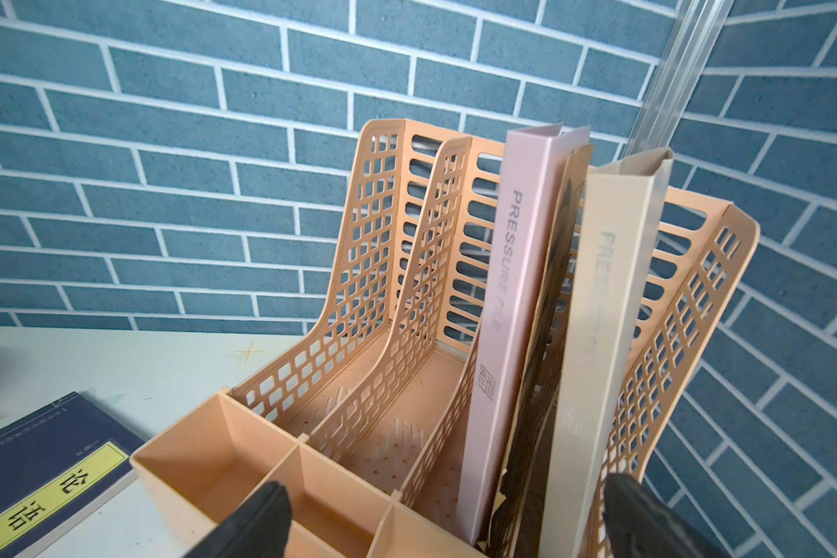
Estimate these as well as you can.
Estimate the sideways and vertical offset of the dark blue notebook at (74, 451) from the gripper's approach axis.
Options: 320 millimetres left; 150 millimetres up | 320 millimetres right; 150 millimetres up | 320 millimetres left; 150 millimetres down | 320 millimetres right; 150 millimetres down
320 millimetres left; 150 millimetres down
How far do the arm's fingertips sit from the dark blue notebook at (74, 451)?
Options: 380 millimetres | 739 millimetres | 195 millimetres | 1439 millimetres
380 millimetres
